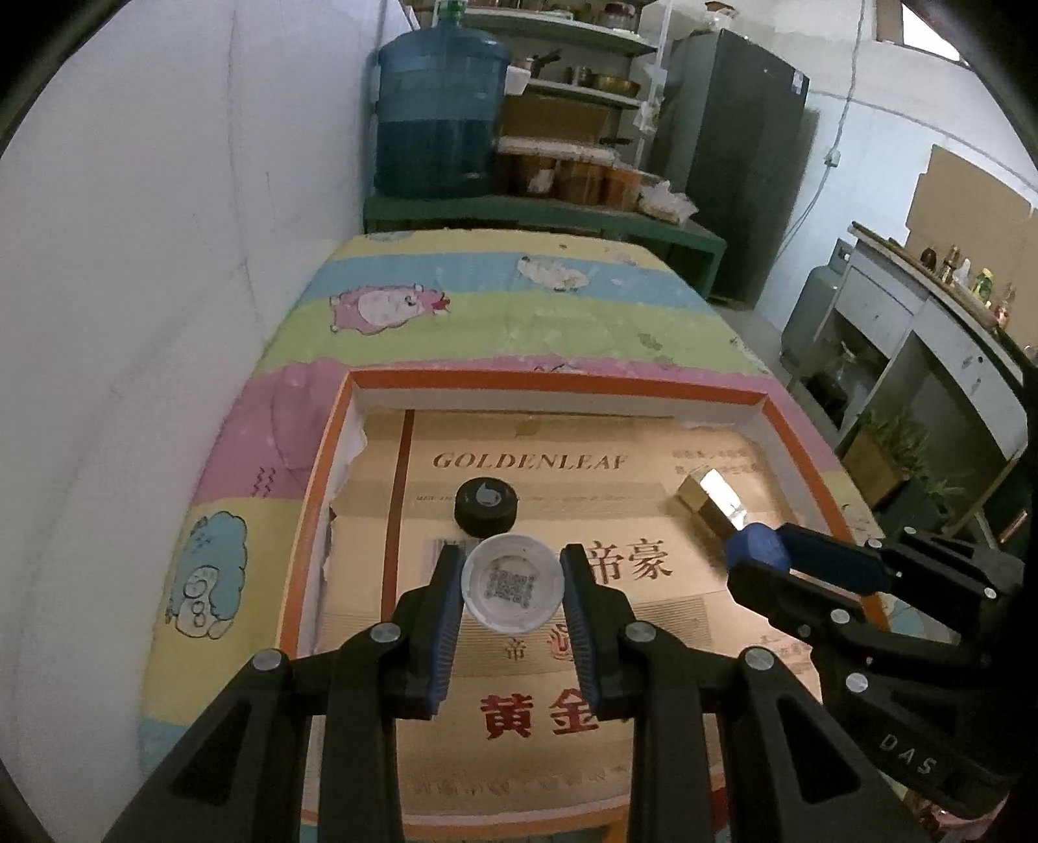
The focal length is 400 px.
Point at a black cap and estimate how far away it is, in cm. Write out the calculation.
Location: (485, 506)
Edge pixels: (453, 509), (517, 509)
Apparent span = 517 - 453 = 64 px
Physical span: about 2.9 cm
Distance = focal length * physical span / apparent span = 400 * 2.9 / 64 = 18.1 cm
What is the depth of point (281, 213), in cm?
29.3
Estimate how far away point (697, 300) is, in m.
0.46
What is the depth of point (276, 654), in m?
0.07
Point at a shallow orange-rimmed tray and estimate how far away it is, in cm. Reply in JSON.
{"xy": [552, 381], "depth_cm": 24.4}
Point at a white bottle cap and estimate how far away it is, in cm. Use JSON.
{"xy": [511, 582], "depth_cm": 12.1}
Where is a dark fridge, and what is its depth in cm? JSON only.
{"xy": [734, 150], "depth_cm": 123.7}
